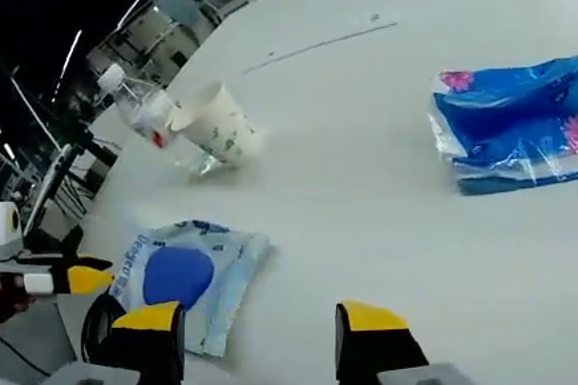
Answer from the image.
(1) State which way the blue tissue pack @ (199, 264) must move sideways for it to be horizontally centred in the photo.
1) right
2) left
Solution: 1)
(2) The blue tissue pack doesn't move. Which direction in the frame, up or down, does the cup have to travel to reach it?
1) up
2) down
Solution: 2)
(3) Is the cup too wide to fit between the fingers when they open to 90 mm?
1) Yes
2) No
Solution: 2)
